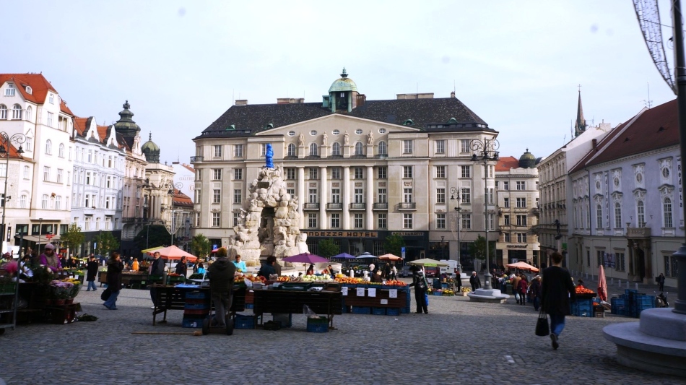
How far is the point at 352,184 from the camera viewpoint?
68.9m

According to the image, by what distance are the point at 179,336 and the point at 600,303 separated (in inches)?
584

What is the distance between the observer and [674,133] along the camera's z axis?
39312 millimetres

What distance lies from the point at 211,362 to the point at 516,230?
249 feet

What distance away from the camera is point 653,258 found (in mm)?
41531

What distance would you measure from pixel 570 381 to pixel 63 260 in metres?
36.9

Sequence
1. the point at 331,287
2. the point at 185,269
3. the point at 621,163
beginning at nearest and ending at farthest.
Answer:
1. the point at 331,287
2. the point at 185,269
3. the point at 621,163

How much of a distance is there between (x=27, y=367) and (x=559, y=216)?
63.5 m

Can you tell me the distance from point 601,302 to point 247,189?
180ft

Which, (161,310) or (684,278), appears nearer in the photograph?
(684,278)

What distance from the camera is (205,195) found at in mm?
72312

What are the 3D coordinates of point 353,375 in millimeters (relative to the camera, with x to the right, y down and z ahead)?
(146, 2556, 7910)

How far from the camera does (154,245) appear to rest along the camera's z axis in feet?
252

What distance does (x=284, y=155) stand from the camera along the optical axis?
70.7 m

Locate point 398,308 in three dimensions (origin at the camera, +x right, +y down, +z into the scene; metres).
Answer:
(1.76, 3.66, 17.84)

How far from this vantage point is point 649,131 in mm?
45281

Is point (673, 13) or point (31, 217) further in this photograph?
point (31, 217)

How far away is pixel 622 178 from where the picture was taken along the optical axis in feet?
151

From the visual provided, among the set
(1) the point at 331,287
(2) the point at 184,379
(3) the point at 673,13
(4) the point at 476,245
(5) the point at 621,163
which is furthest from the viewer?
(4) the point at 476,245

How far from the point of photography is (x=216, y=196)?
72375mm

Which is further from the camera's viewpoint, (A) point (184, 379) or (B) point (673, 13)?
(B) point (673, 13)

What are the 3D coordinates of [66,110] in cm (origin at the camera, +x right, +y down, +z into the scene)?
(-2964, -883, 6091)

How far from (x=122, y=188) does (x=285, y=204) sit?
47122mm
